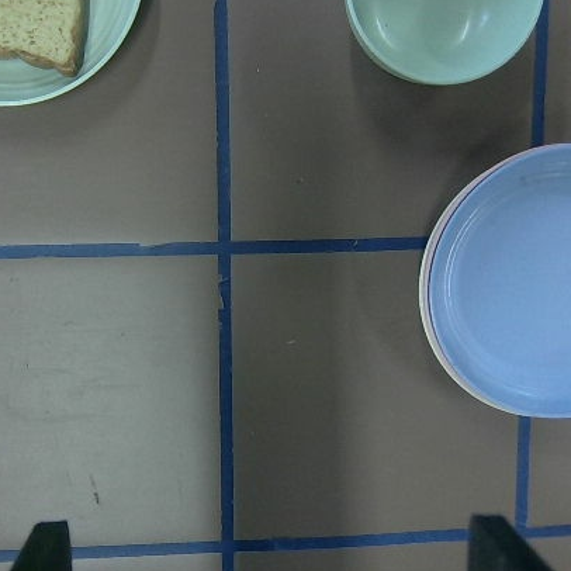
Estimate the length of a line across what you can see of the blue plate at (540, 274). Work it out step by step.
Real size ≈ 20.0 cm
Opposite edges: (540, 148), (540, 415)
Size in pixels = 415 − 148 = 267 px
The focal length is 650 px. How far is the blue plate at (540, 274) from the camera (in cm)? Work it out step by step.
Depth = focal length × real size ÷ size in pixels = 650 × 20.0 ÷ 267 = 48.7 cm
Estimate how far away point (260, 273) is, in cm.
50.2
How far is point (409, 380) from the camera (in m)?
0.518
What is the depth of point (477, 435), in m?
0.526
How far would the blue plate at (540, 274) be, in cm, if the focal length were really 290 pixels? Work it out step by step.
Depth = focal length × real size ÷ size in pixels = 290 × 20.0 ÷ 267 = 21.7 cm
